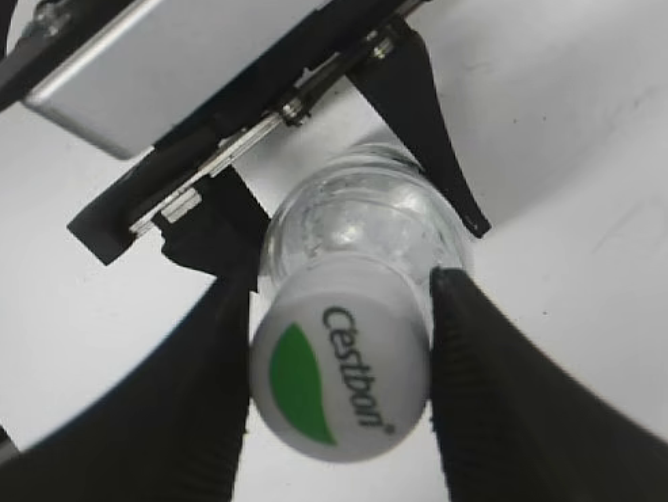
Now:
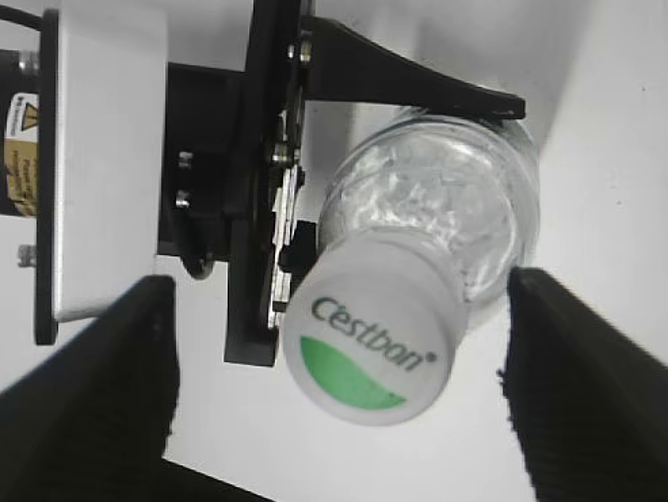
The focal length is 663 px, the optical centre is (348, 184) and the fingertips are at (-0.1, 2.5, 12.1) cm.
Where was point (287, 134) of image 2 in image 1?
[304, 94]
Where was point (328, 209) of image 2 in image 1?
[299, 199]
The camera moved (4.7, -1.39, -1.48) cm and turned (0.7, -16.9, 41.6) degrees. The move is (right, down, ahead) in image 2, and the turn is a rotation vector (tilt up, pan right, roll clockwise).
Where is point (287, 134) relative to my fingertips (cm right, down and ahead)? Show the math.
Same point in image 1: (304, 94)
Lens distortion: small
With the camera's turn undone = (304, 94) rotated by (-0.7, 16.9, -41.6) degrees = (438, 84)
Parallax in x = 438 - 287 = 151 px
Pixels from centre = 438 - 348 = 90 px
Depth = (focal length * move right - pixels from centre * move ahead) / parallax = (663 * 4.7 - 90 * (-1.48)) / 151 = (3116.1 - (-133.2)) / 151 = 3249.3 / 151 = 21.5 cm
Right of the camera = (x - centre x) * depth / focal length = (287 - 348) * 21.5 / 663 = -2.0 cm
Down from the camera = (y - centre y) * depth / focal length = (134 - 184) * 21.5 / 663 = -1.6 cm
Offset = (right, down, depth) - fingertips = (-2.0, -1.6, 21.5) - (-0.1, 2.5, 12.1) = (-1.9, -4.1, 9.4) cm
Between the fingers? no
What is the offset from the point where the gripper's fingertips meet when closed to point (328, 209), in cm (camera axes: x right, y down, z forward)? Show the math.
Same point in image 1: (299, 199)
Lens distortion: small
With the camera's turn undone = (299, 199) rotated by (-0.7, 16.9, -41.6) degrees = (506, 167)
Parallax in x = 506 - 328 = 178 px
Pixels from centre = 506 - 348 = 158 px
Depth = (focal length * move right - pixels from centre * move ahead) / parallax = (663 * 4.7 - 158 * (-1.48)) / 178 = (3116.1 - (-233.84)) / 178 = 3349.94 / 178 = 18.8 cm
Right of the camera = (x - centre x) * depth / focal length = (328 - 348) * 18.8 / 663 = -0.6 cm
Down from the camera = (y - centre y) * depth / focal length = (209 - 184) * 18.8 / 663 = 0.7 cm
Offset = (right, down, depth) - fingertips = (-0.6, 0.7, 18.8) - (-0.1, 2.5, 12.1) = (-0.5, -1.8, 6.7) cm
Between the fingers? no
